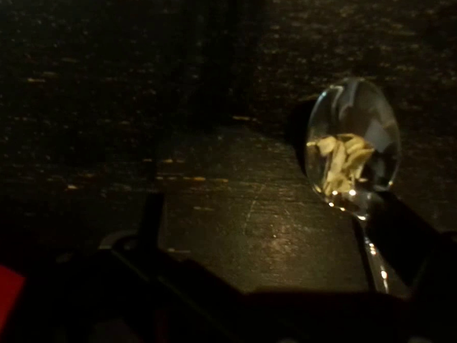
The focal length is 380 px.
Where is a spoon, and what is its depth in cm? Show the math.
Position in the image: (351, 140)
Edge pixels: (309, 180), (389, 186)
Size in pixels = sqrt((389 - 309)^2 + (186 - 180)^2) = 80 px
True size ≈ 3.5 cm
Distance = focal length * true size / size in pixels = 380 * 3.5 / 80 = 16.6 cm
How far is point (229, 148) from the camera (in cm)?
18.1
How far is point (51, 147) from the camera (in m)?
0.181
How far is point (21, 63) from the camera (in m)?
0.171
